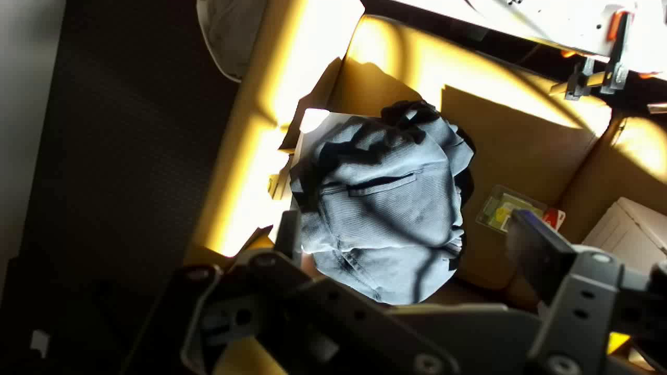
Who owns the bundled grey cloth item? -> The photo doesn't show who owns it, so I can't tell.
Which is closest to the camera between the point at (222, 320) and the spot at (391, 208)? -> It looks like the point at (222, 320) is nearer.
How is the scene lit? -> Strong, direct light makes bright yellow patches and sharp dark shadows.
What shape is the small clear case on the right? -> Flat and rectangular
